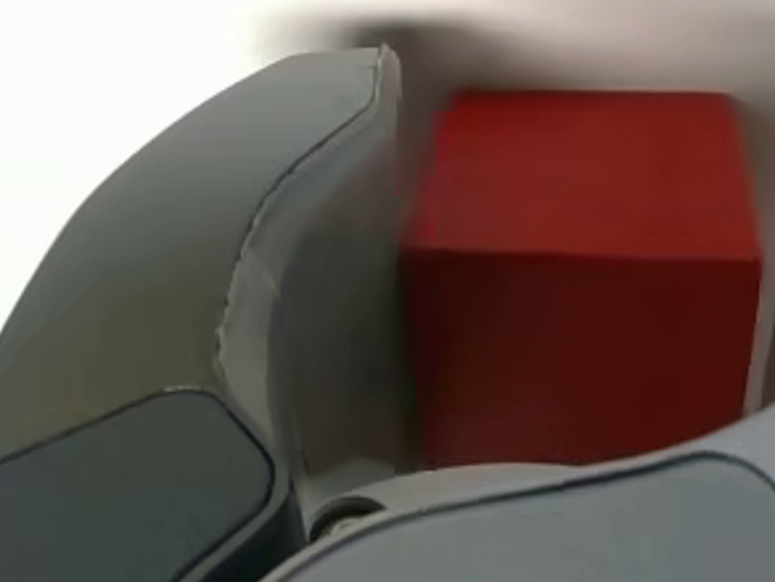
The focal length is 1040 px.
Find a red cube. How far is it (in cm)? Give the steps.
Position in the image: (580, 276)
Edges: (403, 277), (760, 277)
Size in the image = 760 - 403 = 357 px
Actual size ≈ 3.9 cm
Distance from the camera = focal length · actual size / size in the image = 1040 · 3.9 / 357 = 11.4 cm
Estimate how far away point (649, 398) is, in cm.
12.1
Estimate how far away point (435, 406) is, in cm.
12.8
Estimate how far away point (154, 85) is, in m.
0.16
